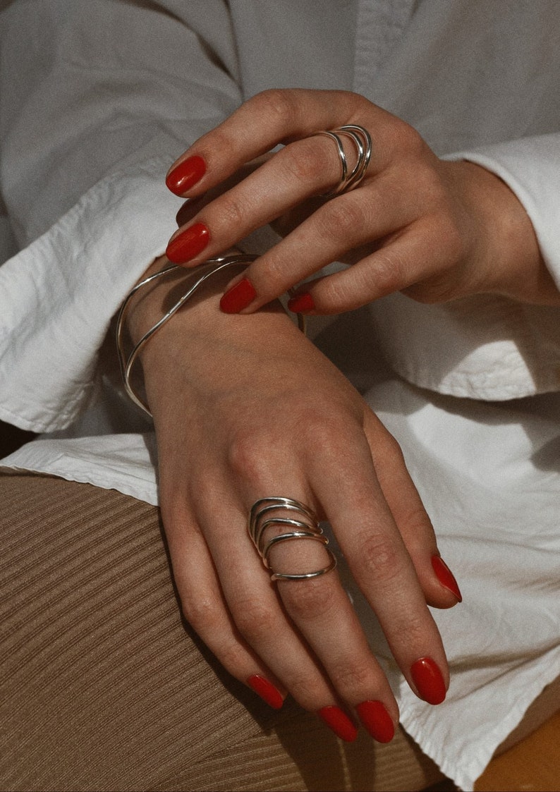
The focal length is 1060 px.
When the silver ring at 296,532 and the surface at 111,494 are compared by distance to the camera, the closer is the silver ring at 296,532.
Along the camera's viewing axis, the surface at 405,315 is 42.8 cm out.
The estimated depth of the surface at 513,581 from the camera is 39.5 cm.
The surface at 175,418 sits 35.9 cm from the camera.
